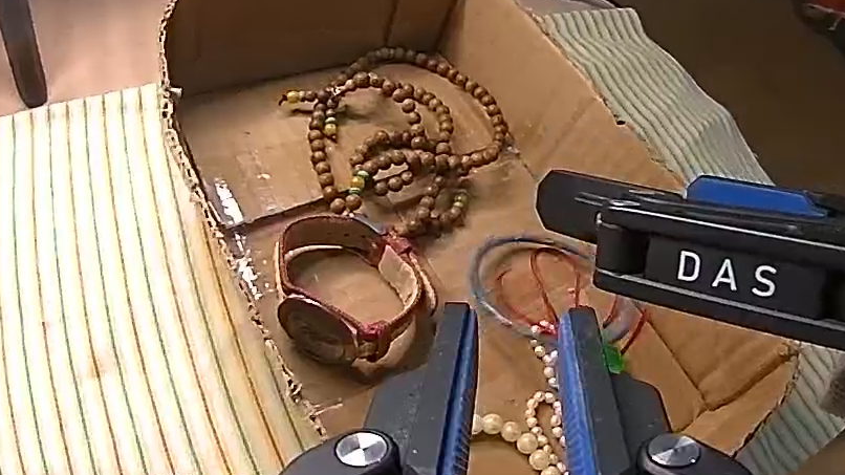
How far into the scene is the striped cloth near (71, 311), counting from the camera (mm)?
194 mm
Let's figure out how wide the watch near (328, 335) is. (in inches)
2.2 in
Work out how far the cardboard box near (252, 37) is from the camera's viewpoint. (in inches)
10.8 in
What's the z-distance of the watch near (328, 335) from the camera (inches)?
8.3 in
